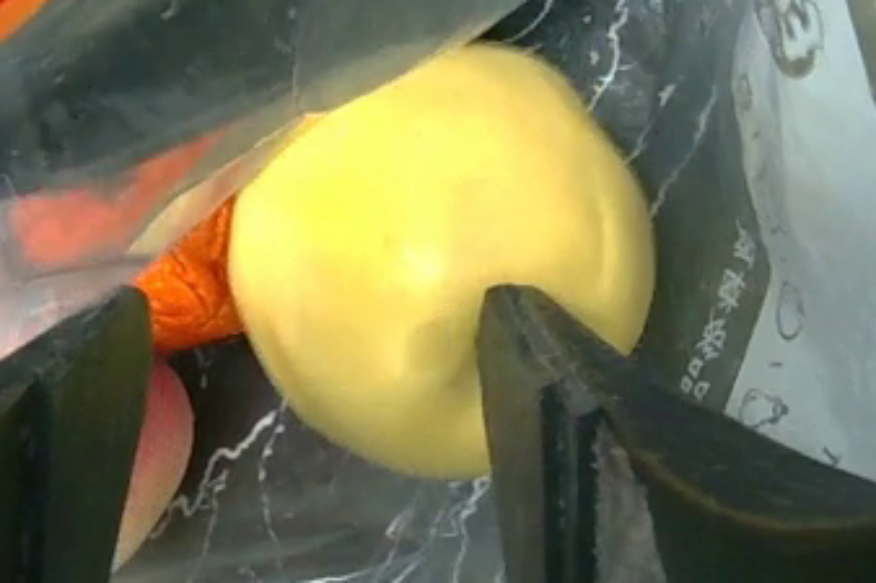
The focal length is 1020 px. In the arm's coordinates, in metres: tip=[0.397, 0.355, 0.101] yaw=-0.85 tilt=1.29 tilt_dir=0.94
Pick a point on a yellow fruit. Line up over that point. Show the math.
Yellow fruit: at (434, 237)
Spot straight below the gripper: (350, 313)
Offset right in the image ≈ 0.014 m
Offset up in the image ≈ 0.010 m
Image right, in the arm's axes = (cos(yaw), sin(yaw)) = (cos(-0.85), sin(-0.85)) = (0.660, -0.751)
Image up, in the arm's axes = (-sin(yaw), cos(yaw)) = (0.751, 0.660)
Move = offset right × image right + offset up × image up = 0.014 × (0.660, -0.751) + 0.010 × (0.751, 0.660) = (0.017, -0.004) m
Goal = tip + move = (0.397, 0.355) + (0.017, -0.004) = (0.414, 0.351) m
Length of the move = √(0.017² + (-0.004)²) = 0.017 m
Lined up before moving (within 0.02 m)? 0.017 < 0.02, so yes
